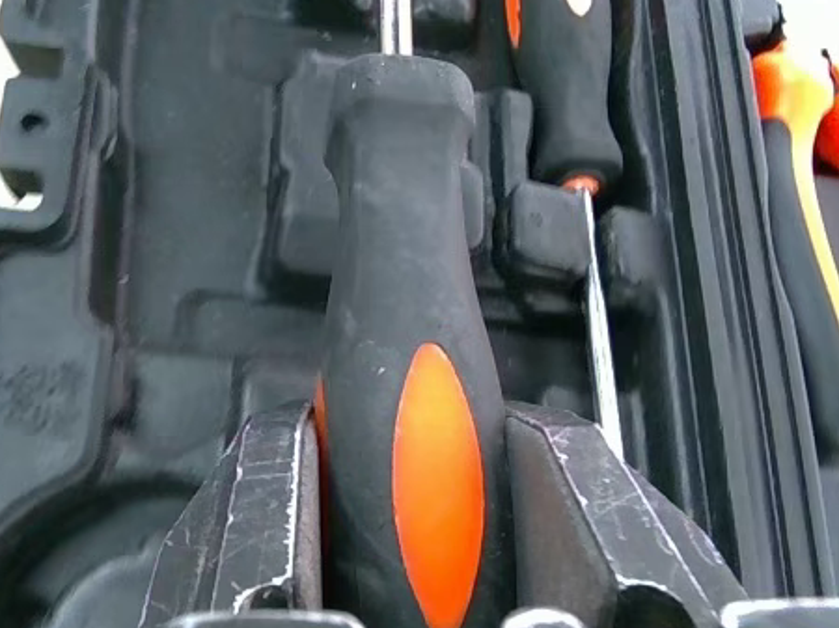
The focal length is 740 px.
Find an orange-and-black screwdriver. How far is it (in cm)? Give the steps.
Location: (409, 395)
Edge pixels: (328, 311), (477, 303)
Apparent span = sqrt((477 - 328)^2 + (311 - 303)^2) = 149 px
Actual span ≈ 1.8 cm
Depth = focal length * actual span / apparent span = 740 * 1.8 / 149 = 8.9 cm
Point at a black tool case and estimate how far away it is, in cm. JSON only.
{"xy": [123, 317], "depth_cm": 13.7}
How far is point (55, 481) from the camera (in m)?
0.119
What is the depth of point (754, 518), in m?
0.132
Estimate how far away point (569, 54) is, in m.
0.163
